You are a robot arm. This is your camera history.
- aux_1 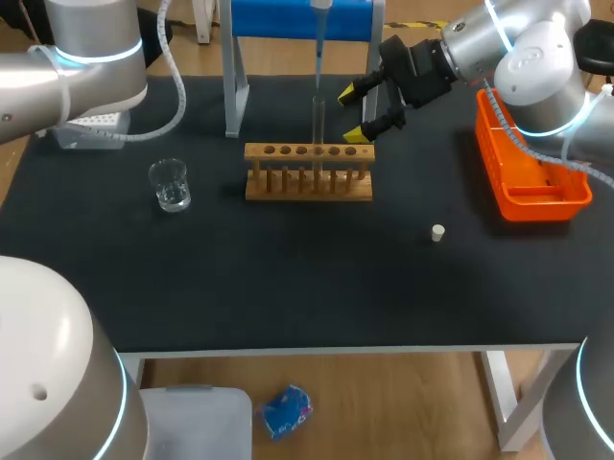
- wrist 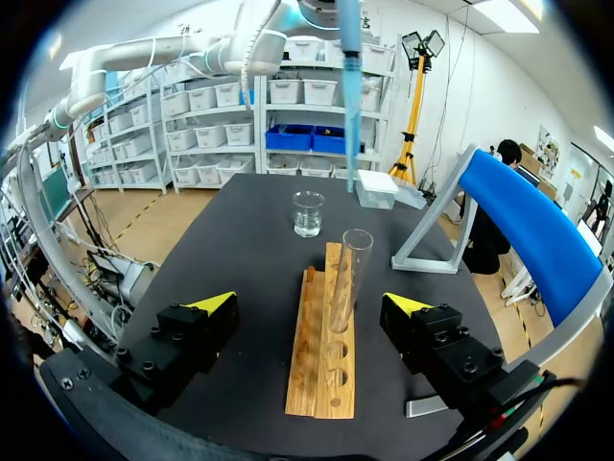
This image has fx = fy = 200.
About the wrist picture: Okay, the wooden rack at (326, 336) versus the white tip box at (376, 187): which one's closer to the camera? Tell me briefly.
Closer: the wooden rack
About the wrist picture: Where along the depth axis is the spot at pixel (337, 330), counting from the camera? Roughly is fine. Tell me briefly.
191 millimetres from the camera.
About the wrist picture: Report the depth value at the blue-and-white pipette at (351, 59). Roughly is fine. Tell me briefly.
Estimated at 64 millimetres.
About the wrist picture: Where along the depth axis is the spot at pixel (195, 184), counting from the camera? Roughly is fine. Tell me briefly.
Close to 2018 millimetres.
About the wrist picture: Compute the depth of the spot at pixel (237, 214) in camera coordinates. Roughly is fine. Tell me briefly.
That's 502 millimetres.
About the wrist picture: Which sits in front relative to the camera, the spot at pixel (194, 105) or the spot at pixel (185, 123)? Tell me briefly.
I'd say the spot at pixel (194, 105).
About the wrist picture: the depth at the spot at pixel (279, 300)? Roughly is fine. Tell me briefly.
The spot at pixel (279, 300) sits about 312 millimetres away.
